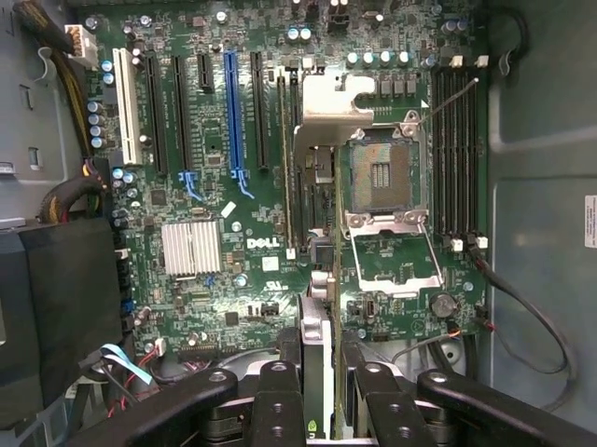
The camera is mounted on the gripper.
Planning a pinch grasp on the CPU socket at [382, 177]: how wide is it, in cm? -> 4.9 cm
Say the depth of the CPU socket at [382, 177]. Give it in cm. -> 30.3 cm
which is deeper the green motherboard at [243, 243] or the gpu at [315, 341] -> the green motherboard
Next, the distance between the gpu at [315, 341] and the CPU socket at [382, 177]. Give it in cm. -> 20.2 cm
